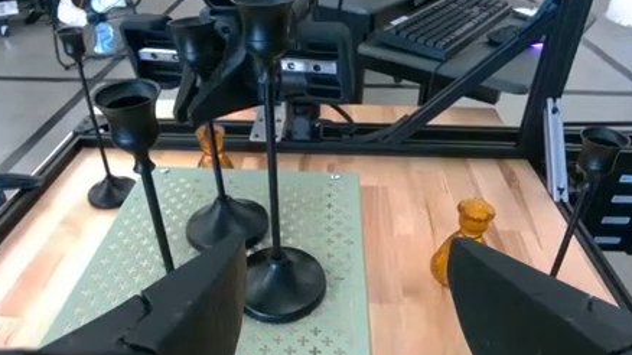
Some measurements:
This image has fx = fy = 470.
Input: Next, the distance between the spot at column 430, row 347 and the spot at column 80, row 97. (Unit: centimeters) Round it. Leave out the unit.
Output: 286
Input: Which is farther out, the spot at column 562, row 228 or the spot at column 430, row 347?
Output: spot at column 562, row 228
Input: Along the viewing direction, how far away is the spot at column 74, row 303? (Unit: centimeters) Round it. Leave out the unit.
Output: 49
